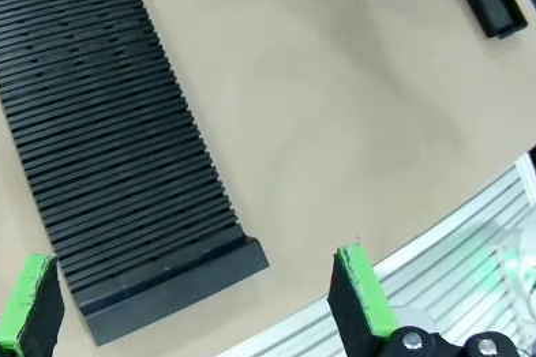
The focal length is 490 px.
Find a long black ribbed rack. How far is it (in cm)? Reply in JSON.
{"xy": [149, 239], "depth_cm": 45.0}
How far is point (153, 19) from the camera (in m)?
0.56
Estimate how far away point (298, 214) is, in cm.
53.6
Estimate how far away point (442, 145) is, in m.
0.65
